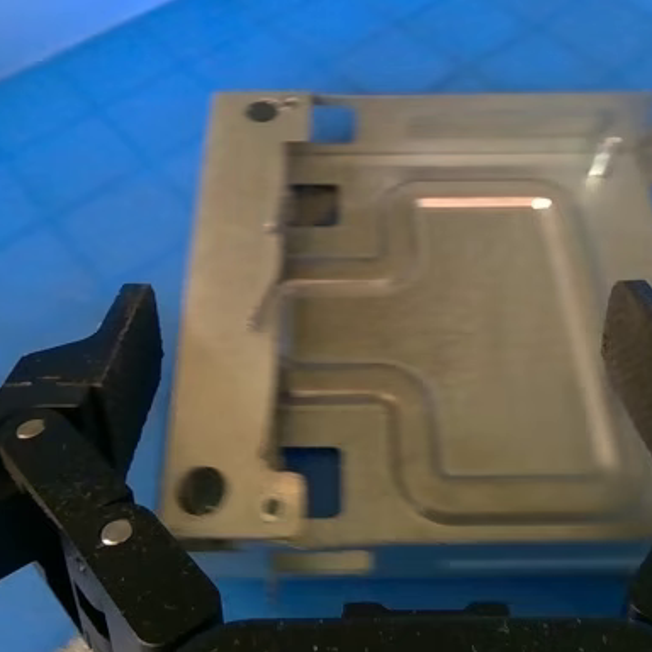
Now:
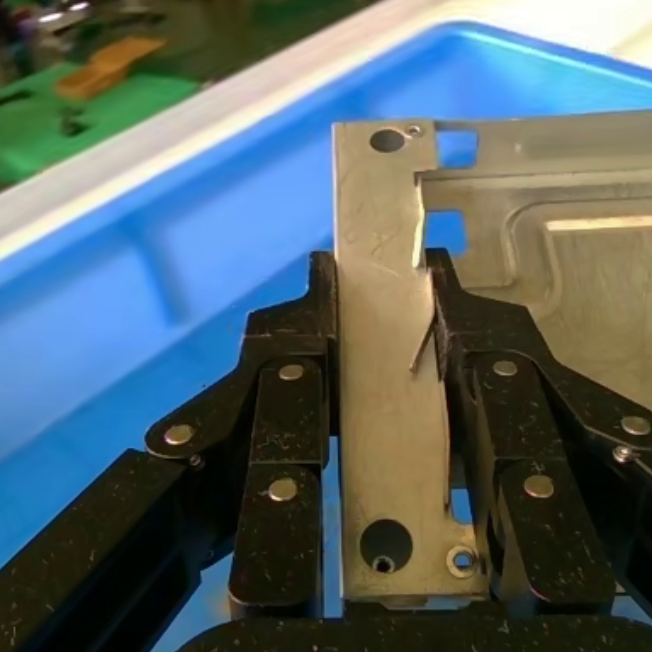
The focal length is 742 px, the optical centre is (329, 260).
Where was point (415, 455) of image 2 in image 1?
moved
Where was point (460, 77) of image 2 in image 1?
out of view
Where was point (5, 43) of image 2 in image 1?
out of view
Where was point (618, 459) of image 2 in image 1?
on the gripper
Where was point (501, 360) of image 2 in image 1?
on the gripper
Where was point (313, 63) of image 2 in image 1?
out of view
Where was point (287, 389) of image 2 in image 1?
on the gripper
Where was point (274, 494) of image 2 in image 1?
on the gripper
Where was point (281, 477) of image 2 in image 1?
on the gripper
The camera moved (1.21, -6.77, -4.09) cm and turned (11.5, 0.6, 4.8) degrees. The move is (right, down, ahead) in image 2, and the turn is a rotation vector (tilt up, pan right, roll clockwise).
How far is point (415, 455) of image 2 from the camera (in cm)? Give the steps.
Same point in image 1: it moved, so can't triangulate
Depth: about 13.1 cm
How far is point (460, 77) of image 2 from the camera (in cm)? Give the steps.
Same point in image 1: out of view, so can't triangulate
Depth: about 36.6 cm
